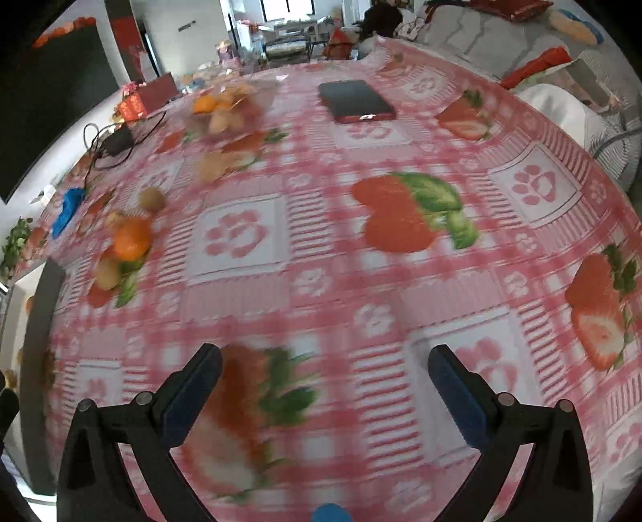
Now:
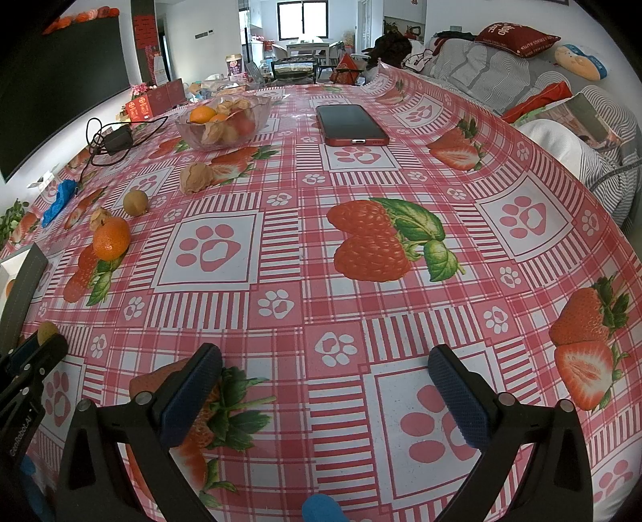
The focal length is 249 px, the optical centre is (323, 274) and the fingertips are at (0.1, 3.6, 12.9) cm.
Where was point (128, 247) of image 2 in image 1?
[151, 244]
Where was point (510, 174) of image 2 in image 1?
[518, 143]
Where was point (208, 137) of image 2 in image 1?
[215, 126]
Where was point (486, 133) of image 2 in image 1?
[492, 104]
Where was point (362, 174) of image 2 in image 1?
[376, 149]
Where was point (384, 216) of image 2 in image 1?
[405, 189]
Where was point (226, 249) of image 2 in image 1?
[254, 234]
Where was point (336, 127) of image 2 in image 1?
[343, 104]
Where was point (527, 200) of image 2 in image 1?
[537, 169]
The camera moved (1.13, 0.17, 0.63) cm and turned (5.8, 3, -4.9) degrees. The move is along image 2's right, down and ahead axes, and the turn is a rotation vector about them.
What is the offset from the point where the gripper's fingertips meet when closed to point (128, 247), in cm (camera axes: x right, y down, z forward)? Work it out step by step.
In image 1: (151, 244)
Lens distortion: too large to triangulate
Depth ≈ 16.2 cm
Right of the camera ≈ -16.5 cm
Down from the camera ≈ -2.3 cm
From the fingertips = (right, down, depth) - fingertips = (-16.5, -2.3, 16.2) - (0.1, 3.6, 12.9) = (-16.6, -5.9, 3.3) cm
Between the fingers? no
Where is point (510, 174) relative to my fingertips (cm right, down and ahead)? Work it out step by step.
In image 1: (518, 143)
Lens distortion: too large to triangulate
Depth ≈ 17.0 cm
Right of the camera ≈ 17.5 cm
Down from the camera ≈ -9.3 cm
From the fingertips = (right, down, depth) - fingertips = (17.5, -9.3, 17.0) - (0.1, 3.6, 12.9) = (17.4, -12.9, 4.1) cm
Between the fingers? no
